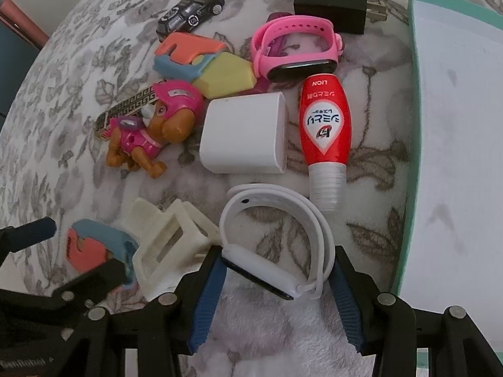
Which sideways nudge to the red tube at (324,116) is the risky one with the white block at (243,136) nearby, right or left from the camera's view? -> Left
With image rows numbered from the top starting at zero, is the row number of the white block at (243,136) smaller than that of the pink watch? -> No
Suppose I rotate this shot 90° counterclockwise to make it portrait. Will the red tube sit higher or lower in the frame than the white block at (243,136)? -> Higher
